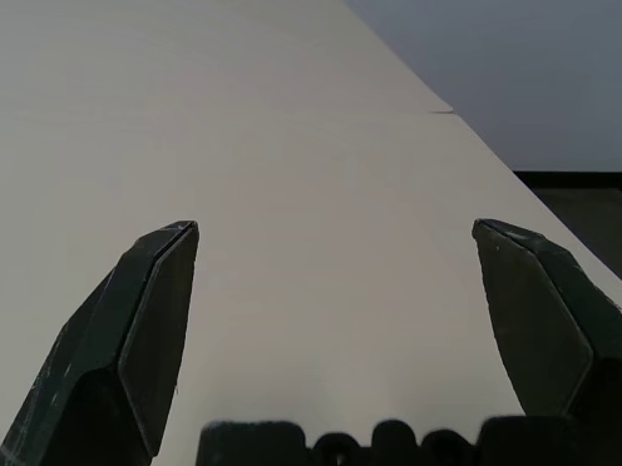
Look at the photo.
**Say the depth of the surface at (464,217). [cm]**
The surface at (464,217) sits about 31.3 centimetres away.

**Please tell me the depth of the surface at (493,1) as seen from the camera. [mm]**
The surface at (493,1) sits about 1045 millimetres away.

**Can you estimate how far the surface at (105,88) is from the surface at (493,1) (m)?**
Somewhere around 0.935 metres.

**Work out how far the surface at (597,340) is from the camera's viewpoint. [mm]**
Roughly 79 millimetres.

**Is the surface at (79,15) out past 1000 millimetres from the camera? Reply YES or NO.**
NO

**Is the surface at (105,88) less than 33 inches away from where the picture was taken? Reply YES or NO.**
YES

